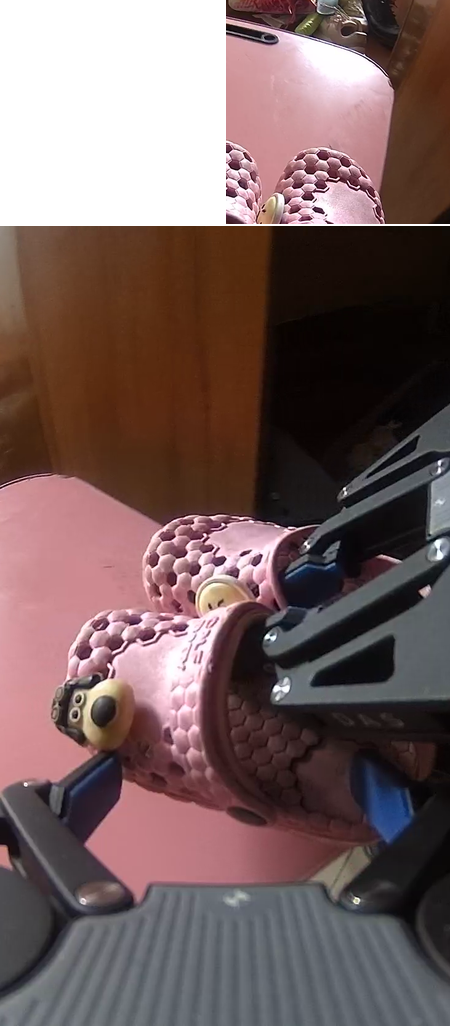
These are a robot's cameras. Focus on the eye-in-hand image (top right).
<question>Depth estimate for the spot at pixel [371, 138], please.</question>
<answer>Its depth is about 29.2 cm.</answer>
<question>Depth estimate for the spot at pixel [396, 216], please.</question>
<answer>Its depth is about 33.6 cm.</answer>
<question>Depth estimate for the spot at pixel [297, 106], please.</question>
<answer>Its depth is about 29.8 cm.</answer>
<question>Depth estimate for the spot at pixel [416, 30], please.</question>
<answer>Its depth is about 57.6 cm.</answer>
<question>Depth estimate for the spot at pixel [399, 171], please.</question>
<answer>Its depth is about 36.4 cm.</answer>
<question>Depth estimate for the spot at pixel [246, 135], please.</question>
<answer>Its depth is about 25.7 cm.</answer>
